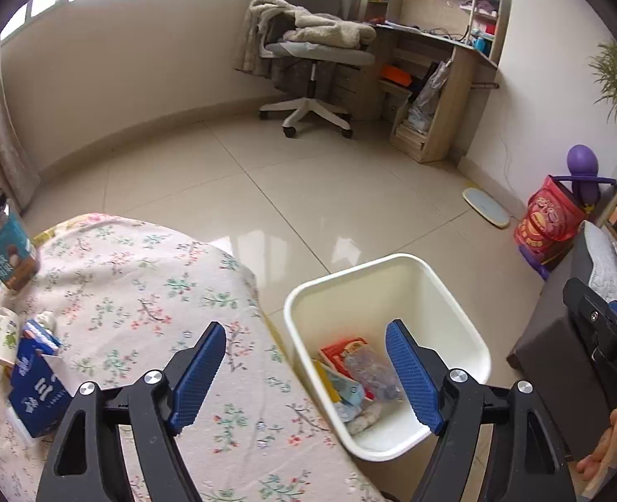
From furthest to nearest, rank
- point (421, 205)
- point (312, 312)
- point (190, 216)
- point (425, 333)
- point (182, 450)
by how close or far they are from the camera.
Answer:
point (421, 205), point (190, 216), point (425, 333), point (312, 312), point (182, 450)

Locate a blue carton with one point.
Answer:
(39,391)

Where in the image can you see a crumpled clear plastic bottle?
(371, 373)

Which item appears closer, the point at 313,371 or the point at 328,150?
the point at 313,371

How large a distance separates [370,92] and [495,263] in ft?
4.355

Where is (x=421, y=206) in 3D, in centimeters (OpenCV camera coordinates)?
(45.1, -18.2, 94.0)

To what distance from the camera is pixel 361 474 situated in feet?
0.566

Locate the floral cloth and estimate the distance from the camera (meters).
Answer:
[146, 276], 0.285 meters

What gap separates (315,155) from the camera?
3.661 feet

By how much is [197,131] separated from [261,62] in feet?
1.826

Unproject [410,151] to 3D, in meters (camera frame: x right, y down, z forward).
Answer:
(0.563, -0.553, 1.254)

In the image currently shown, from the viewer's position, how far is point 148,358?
21.7 cm

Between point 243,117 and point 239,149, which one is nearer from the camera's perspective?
point 239,149

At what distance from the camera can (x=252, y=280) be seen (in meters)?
0.386

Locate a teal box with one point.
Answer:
(10, 251)

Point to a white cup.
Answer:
(2,334)

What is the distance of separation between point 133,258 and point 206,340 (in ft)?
0.959

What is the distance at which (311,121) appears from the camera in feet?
4.666

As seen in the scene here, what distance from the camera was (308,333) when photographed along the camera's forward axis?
0.381m

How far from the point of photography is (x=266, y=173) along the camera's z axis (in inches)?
38.11

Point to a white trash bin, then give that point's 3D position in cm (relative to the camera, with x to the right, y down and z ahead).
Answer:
(447,301), at (19.5, 6.8, 31.3)

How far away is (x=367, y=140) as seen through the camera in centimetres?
132.5

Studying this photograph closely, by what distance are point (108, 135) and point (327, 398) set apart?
1.654 meters
